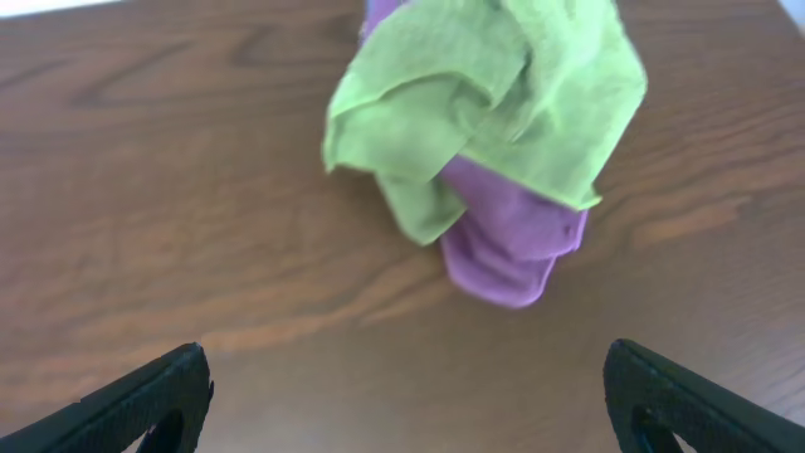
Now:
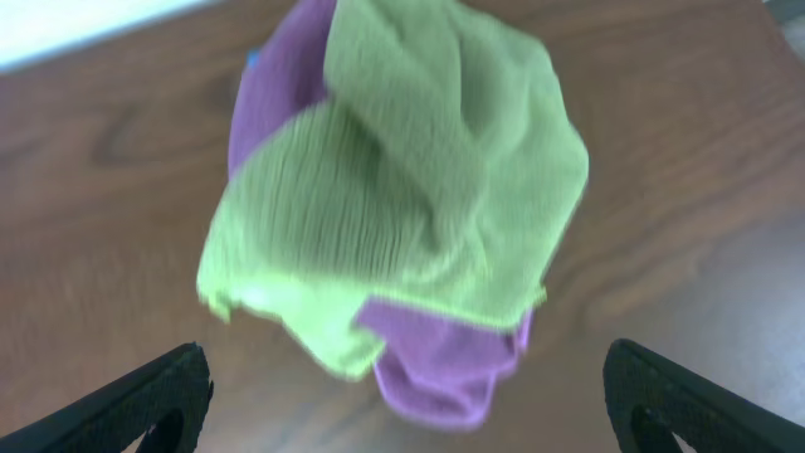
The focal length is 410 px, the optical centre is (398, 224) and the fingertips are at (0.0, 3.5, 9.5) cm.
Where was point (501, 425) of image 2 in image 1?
[550, 311]
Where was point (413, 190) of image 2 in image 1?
[519, 37]
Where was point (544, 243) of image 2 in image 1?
[605, 137]
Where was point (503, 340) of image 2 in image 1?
[562, 228]
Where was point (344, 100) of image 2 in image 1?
out of view
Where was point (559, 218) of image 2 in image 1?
[620, 116]
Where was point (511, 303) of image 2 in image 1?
[574, 184]
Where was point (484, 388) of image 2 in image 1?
[541, 271]
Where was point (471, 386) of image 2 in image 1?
[529, 265]
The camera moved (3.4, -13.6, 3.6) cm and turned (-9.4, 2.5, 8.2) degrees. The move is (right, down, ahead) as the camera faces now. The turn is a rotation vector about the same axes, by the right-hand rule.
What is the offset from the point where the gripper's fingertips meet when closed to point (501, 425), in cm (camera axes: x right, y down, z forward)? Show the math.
Same point in image 1: (550, 311)
Lens distortion: small
Corrected for the turn = (550, 311) rotated by (9.4, -2.5, -8.2) degrees = (533, 221)
Shift in y = 221 − 425 = -204 px
Pixels from centre = 221 − 224 = -3 px
Depth = (focal length × move down − pixels from centre × move ahead) / shift = (410 × (-13.6) − (-3) × 3.6) / (-204) = (-5576 − (-10.8)) / (-204) = -5565.2 / (-204) = 27.3 cm
Right of the camera = (x − centre x) × depth / focal length = (501 − 398) × 27.3 / 410 = 6.9 cm
Down from the camera = (y − centre y) × depth / focal length = (425 − 224) × 27.3 / 410 = 13.4 cm
Offset = (right, down, depth) − fingertips = (6.9, 13.4, 27.3) − (0.0, 3.5, 9.5) = (6.9, 9.9, 17.8) cm
Between the fingers? no
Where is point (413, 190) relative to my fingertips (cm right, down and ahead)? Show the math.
Same point in image 1: (519, 37)
Lens distortion: small
Corrected for the turn = (519, 37) rotated by (9.4, -2.5, -8.2) degrees = (475, -65)
Shift in y = -65 − 190 = -255 px
Pixels from centre = -65 − 224 = -289 px
Depth = (focal length × move down − pixels from centre × move ahead) / shift = (410 × (-13.6) − (-289) × 3.6) / (-255) = (-5576 − (-1040.4)) / (-255) = -4535.6 / (-255) = 17.8 cm
Right of the camera = (x − centre x) × depth / focal length = (413 − 398) × 17.8 / 410 = 0.7 cm
Down from the camera = (y − centre y) × depth / focal length = (190 − 224) × 17.8 / 410 = -1.5 cm
Offset = (right, down, depth) − fingertips = (0.7, -1.5, 17.8) − (0.0, 3.5, 9.5) = (0.7, -5.0, 8.3) cm
Between the fingers? no
